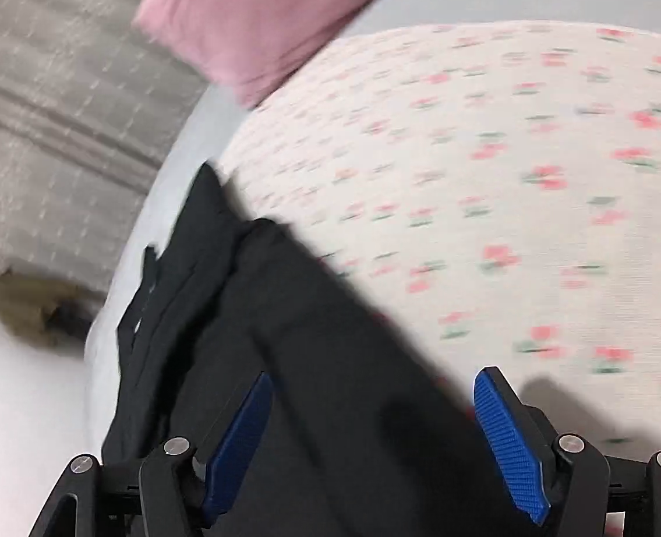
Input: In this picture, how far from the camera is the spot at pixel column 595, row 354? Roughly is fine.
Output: About 0.10 m.
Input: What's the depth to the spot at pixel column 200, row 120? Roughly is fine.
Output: About 1.06 m.
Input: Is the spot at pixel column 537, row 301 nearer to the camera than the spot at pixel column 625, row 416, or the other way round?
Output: The spot at pixel column 625, row 416.
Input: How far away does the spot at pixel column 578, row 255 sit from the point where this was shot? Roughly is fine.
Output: About 0.12 m.
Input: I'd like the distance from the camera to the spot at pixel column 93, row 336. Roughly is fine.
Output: About 1.48 m.
